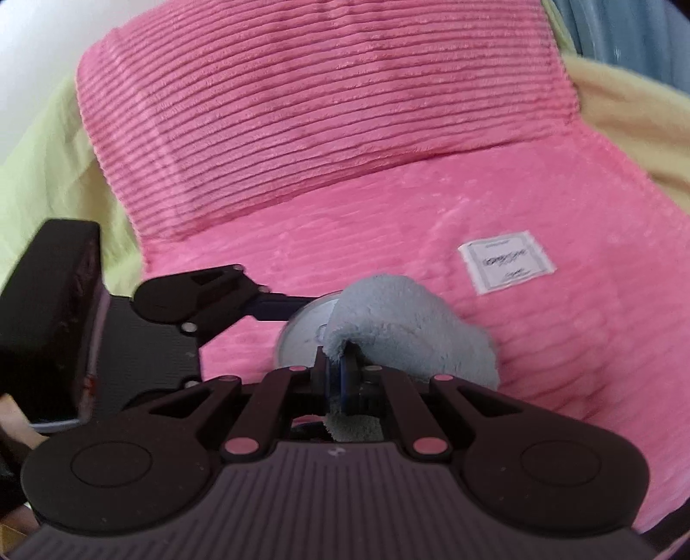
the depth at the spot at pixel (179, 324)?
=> 14.8 cm from the camera.
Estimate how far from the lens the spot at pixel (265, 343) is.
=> It's 28.3 cm away.
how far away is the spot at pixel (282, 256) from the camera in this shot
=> Approximately 37.5 cm.
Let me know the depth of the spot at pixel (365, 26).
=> Roughly 34.7 cm.
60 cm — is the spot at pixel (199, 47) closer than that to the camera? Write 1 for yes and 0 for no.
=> 1
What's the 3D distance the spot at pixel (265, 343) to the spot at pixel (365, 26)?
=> It's about 42.9 cm.
